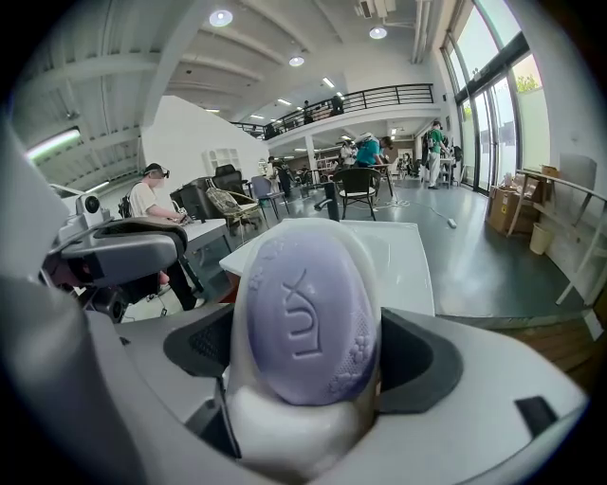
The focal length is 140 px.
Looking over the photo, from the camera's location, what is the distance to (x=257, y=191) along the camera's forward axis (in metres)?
2.425

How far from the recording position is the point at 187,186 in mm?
2057

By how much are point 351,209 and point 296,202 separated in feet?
5.646

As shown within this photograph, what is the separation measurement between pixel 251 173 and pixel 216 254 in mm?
3888

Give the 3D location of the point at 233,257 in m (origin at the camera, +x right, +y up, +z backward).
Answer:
(-0.257, -0.069, -0.489)

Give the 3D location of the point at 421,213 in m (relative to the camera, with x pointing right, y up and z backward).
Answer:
(1.615, 0.341, -1.660)

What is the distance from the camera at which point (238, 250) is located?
535mm

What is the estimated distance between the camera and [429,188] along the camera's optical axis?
2.784 metres

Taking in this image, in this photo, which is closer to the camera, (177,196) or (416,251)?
(416,251)

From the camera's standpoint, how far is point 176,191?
7.029 ft

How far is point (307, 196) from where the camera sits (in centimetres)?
394.3

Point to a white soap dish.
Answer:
(285, 432)

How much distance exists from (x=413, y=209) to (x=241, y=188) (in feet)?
9.301

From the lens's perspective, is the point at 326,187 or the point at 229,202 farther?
the point at 229,202

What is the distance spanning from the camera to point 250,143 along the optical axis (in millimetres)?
4214

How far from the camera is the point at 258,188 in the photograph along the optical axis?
8.025 feet

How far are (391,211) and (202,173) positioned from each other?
14.128 feet

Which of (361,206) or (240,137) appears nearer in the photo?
(361,206)
